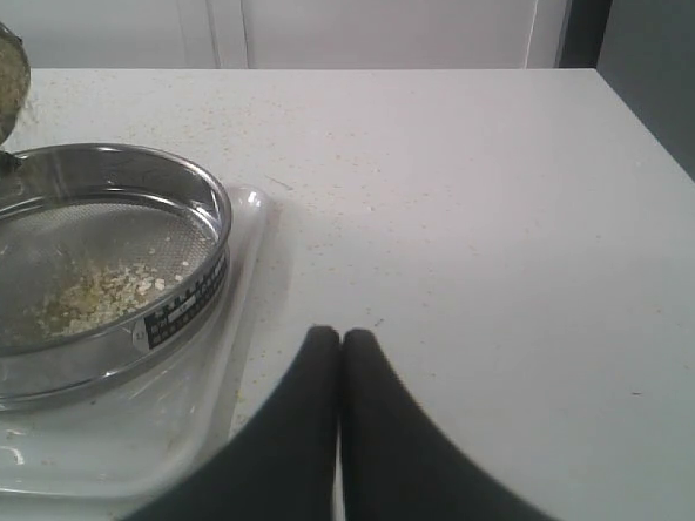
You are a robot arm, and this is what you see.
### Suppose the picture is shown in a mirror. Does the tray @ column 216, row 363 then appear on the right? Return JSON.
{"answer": "yes"}

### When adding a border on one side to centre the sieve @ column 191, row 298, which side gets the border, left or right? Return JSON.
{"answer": "left"}

